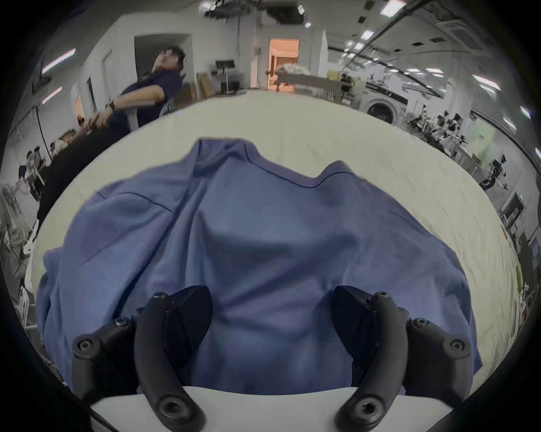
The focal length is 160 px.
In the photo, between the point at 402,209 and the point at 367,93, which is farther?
the point at 367,93

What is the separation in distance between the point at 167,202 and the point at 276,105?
458mm

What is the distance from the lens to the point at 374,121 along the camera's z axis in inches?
20.54

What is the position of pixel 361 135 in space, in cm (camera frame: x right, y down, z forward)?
(21.9, -19.6, 31.7)

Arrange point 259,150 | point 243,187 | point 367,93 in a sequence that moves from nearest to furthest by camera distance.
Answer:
point 243,187
point 259,150
point 367,93

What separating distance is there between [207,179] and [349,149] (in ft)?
0.786

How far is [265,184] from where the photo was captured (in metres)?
0.177

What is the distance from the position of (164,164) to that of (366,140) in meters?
0.399

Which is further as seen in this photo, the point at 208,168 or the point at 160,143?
the point at 160,143

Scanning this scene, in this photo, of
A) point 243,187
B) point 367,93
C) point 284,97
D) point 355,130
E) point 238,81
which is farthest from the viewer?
point 238,81

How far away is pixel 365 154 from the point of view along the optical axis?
9.57 inches

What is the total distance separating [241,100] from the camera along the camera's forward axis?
1.566ft

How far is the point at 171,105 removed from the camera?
3.470 metres

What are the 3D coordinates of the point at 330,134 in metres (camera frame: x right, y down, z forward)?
(0.120, -0.165, 0.282)

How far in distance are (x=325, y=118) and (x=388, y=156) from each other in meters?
0.205

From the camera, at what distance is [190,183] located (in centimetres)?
18.0

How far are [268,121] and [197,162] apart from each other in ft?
0.669

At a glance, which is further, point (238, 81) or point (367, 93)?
point (238, 81)

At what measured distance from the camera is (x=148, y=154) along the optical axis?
0.668 feet

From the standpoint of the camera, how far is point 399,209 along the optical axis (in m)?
0.176

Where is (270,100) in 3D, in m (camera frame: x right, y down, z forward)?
(-0.002, -0.420, 0.482)

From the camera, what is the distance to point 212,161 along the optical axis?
0.177 metres

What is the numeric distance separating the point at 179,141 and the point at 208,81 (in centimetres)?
557.9
